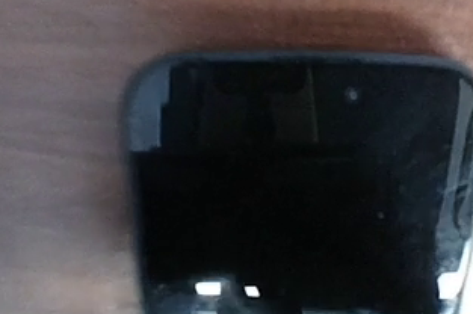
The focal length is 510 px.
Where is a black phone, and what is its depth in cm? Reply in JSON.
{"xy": [306, 180], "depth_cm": 9.9}
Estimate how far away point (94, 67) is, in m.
0.099
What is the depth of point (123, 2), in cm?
9.5
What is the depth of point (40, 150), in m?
0.104
